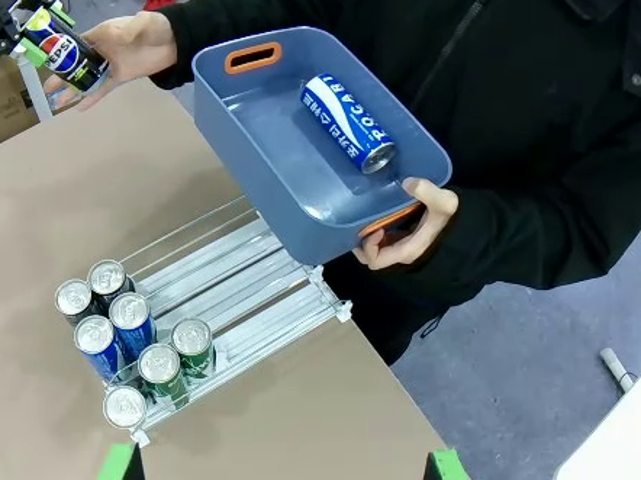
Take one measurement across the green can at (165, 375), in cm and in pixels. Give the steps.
True size: about 4.6 cm
Edge pixels: (144, 380), (180, 372)
Apparent size = sqrt((180 - 144)^2 + (380 - 372)^2) = 37 px
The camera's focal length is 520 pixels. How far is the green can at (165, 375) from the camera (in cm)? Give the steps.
Distance from the camera = focal length * true size / apparent size = 520 * 4.6 / 37 = 64.6 cm
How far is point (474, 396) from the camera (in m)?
1.737
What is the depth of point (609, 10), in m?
0.422
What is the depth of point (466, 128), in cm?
59.9
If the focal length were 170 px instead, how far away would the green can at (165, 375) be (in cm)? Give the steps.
Distance from the camera = focal length * true size / apparent size = 170 * 4.6 / 37 = 21.1 cm
